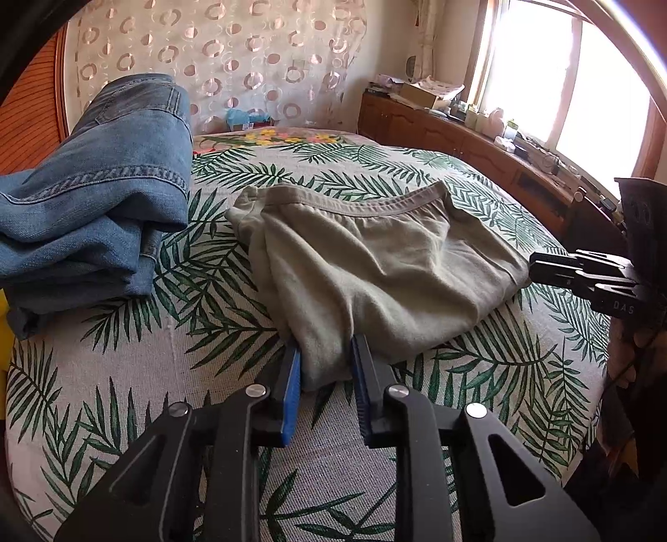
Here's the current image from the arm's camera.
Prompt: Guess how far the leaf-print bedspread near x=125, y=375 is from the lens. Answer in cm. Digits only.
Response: 9.8

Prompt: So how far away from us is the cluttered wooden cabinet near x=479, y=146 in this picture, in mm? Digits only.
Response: 1113

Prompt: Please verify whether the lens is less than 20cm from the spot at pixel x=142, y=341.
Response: yes

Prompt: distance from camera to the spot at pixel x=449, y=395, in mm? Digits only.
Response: 120

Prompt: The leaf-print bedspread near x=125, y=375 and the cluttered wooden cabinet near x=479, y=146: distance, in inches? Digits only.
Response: 63.3

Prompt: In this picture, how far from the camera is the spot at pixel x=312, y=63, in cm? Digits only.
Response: 144.2

